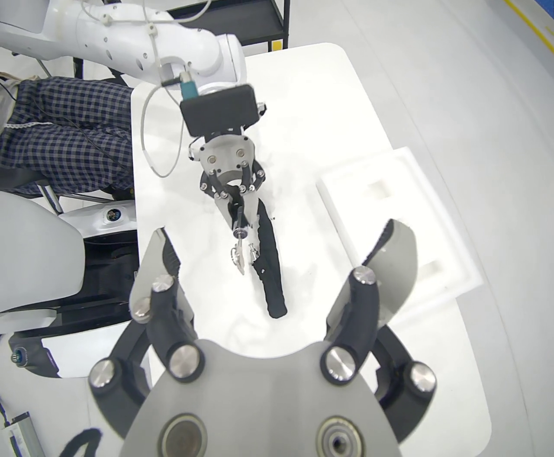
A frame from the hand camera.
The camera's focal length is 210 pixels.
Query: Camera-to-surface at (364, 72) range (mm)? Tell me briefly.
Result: 1341 mm from the camera.
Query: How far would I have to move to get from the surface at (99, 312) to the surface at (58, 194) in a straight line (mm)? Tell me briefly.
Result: It's about 430 mm.
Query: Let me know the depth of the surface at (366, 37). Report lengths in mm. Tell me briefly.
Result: Roughly 1436 mm from the viewpoint.
